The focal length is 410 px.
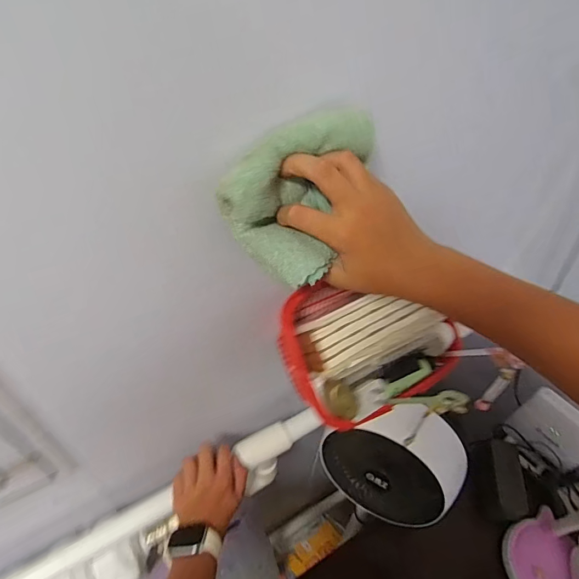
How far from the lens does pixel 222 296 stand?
2.201 ft

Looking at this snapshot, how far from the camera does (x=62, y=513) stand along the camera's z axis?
0.542 metres

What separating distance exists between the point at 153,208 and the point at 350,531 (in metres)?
0.865

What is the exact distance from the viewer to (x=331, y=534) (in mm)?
1384

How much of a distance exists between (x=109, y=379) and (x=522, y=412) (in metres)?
0.769

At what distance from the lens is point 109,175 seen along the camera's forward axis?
58.8 cm

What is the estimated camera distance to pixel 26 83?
52.5 centimetres

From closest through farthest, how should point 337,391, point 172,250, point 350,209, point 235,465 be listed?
point 350,209 < point 337,391 < point 235,465 < point 172,250

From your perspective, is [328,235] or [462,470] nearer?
[328,235]

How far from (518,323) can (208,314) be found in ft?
1.516

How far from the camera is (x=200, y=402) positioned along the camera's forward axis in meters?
0.644

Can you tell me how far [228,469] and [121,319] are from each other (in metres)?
0.256

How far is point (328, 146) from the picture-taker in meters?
0.316

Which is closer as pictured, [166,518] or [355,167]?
[355,167]

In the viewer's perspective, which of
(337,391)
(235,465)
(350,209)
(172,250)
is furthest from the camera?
(172,250)

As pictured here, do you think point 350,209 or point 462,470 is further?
point 462,470

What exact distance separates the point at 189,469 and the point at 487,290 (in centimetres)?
42.8

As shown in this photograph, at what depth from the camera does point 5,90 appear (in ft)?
1.648

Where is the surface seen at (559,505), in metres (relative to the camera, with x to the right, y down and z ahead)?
(0.499, 0.398, 0.762)

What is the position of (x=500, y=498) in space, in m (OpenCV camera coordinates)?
(0.387, 0.382, 0.756)

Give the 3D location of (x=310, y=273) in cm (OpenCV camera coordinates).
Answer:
(1.6, -1.2, 31.5)

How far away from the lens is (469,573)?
0.829m

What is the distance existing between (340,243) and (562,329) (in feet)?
0.572
